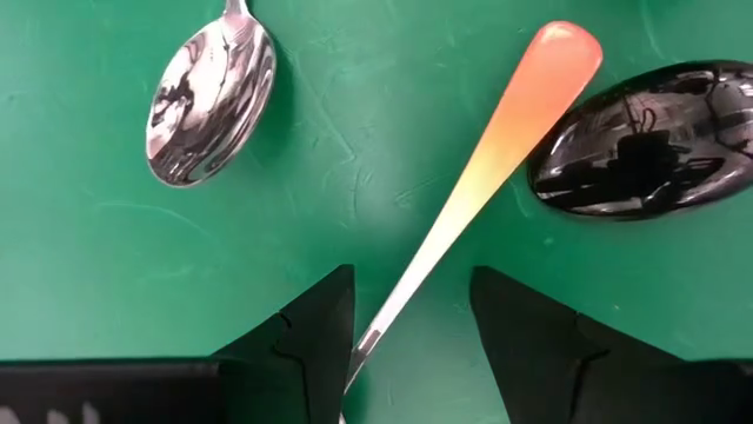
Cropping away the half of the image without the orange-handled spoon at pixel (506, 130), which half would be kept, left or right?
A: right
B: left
A

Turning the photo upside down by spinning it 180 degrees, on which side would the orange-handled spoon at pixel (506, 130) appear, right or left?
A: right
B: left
B

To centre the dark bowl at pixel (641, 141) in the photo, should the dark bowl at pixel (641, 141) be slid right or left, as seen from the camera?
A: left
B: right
A

